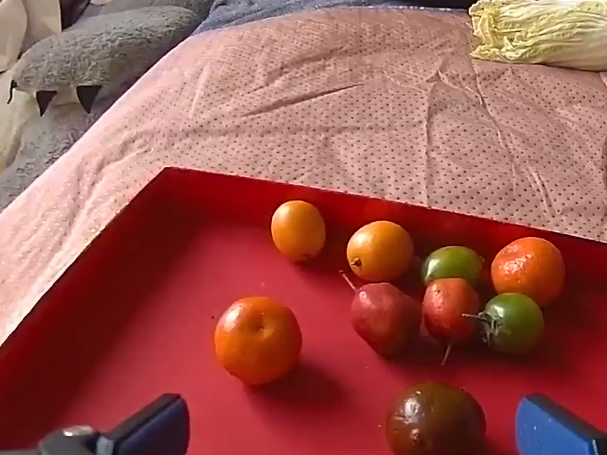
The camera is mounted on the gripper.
Tell me how wide the large orange at (258,339) is. Give it in centimeters. Write numbers in words.
four centimetres
Which is further into the scene, the large orange at (258,339) or the dark fruit at (435,425)?
the large orange
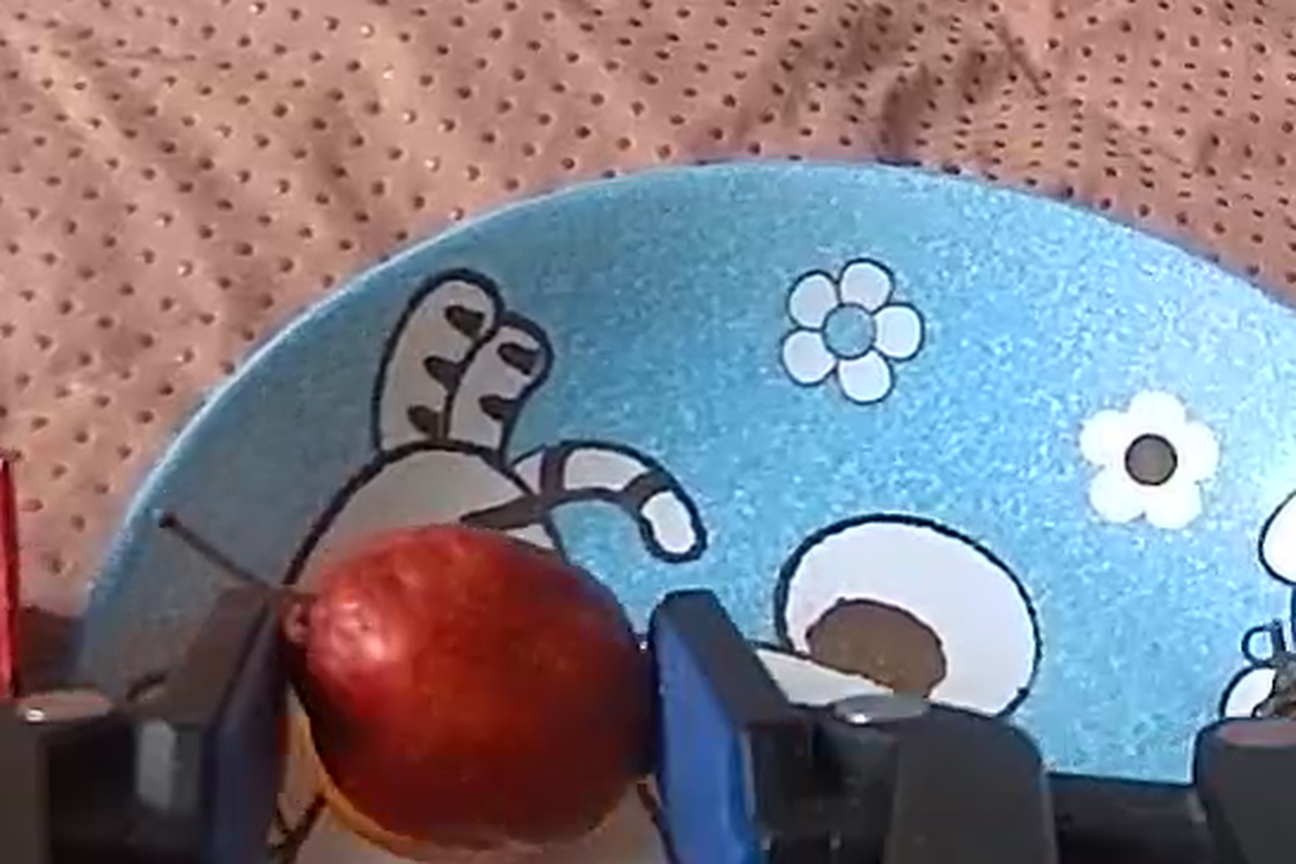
Tell me how wide the dark red fruit at (475,687) is. Give it in centimeters. Write numbers in words.
three centimetres
Which is further into the scene, the blue cartoon plate or the dark red fruit at (475,687)?
the blue cartoon plate
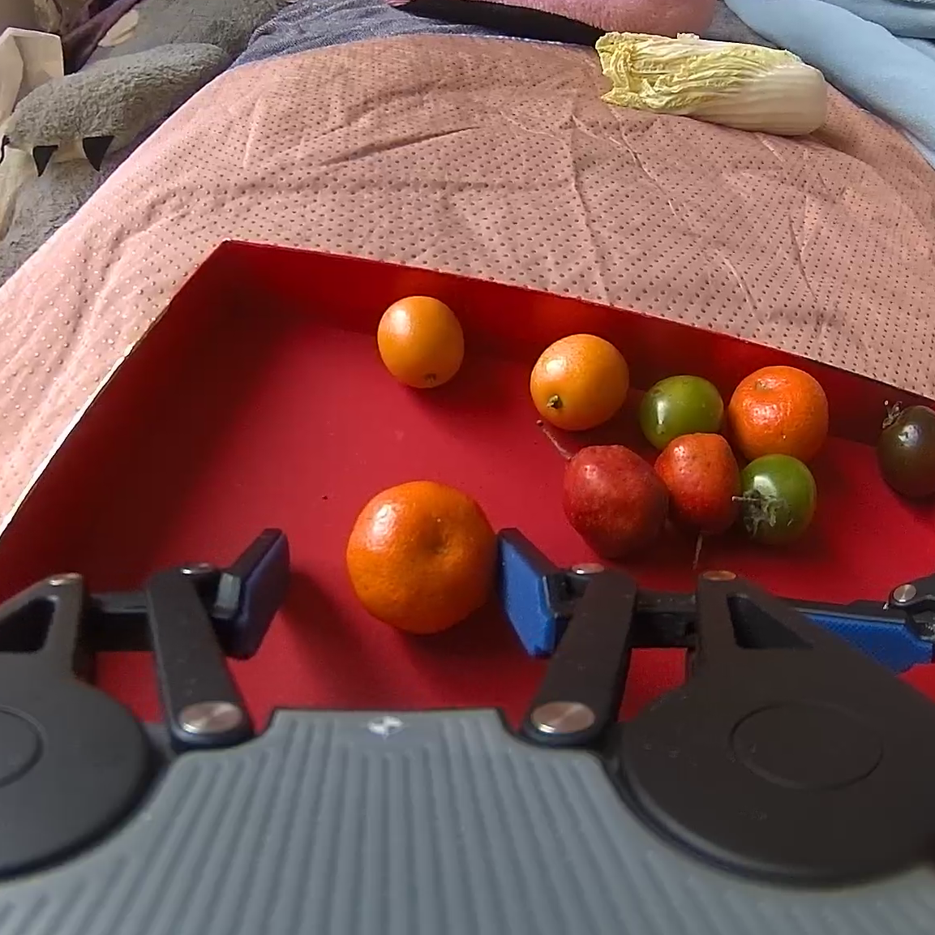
Tell me how wide the big orange at (421,548) is. Give it in centimeters. Write numbers in words.
four centimetres
Which is further into the scene, the big orange at (421,548) or the red tray?
the red tray
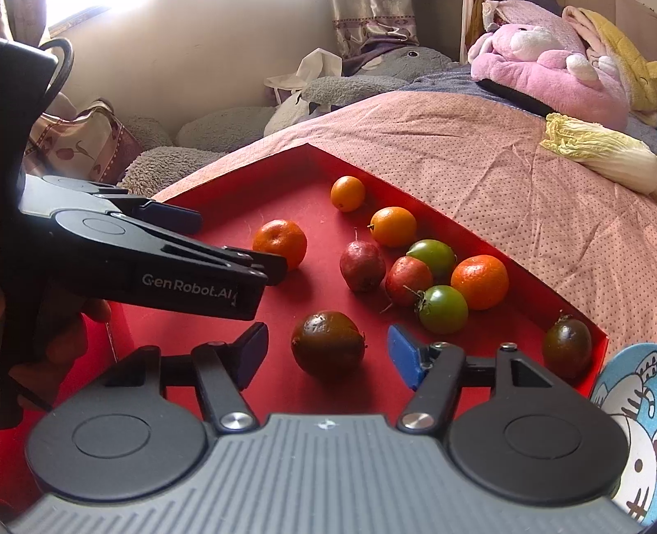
Tell me how wide the red fruit at (411,273) is. Give it in centimeters. Write numbers in words.
three centimetres
Which is further into the scene, the red fruit at (411,273) or the shallow red cardboard tray at (288,184)?
the shallow red cardboard tray
